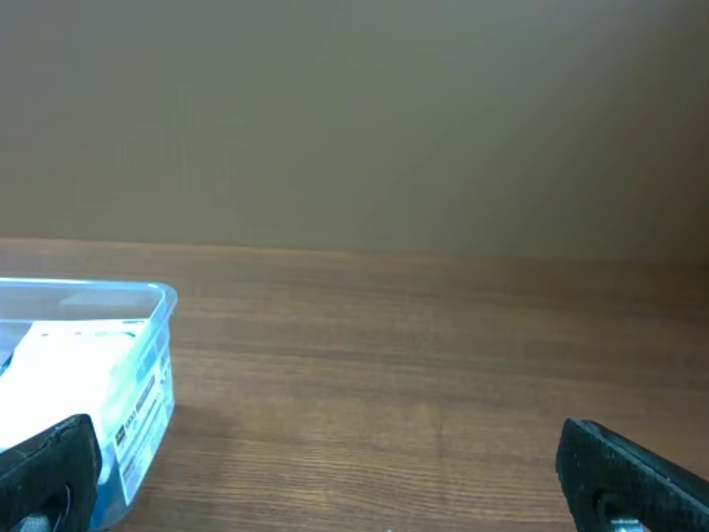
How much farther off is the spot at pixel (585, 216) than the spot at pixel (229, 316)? 139 millimetres
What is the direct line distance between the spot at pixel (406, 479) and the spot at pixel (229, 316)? 246 millimetres
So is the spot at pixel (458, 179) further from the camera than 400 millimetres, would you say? yes
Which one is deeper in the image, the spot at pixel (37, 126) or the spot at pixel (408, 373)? the spot at pixel (37, 126)
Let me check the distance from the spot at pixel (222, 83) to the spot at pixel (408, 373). 381 millimetres
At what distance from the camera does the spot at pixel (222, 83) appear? 541 millimetres
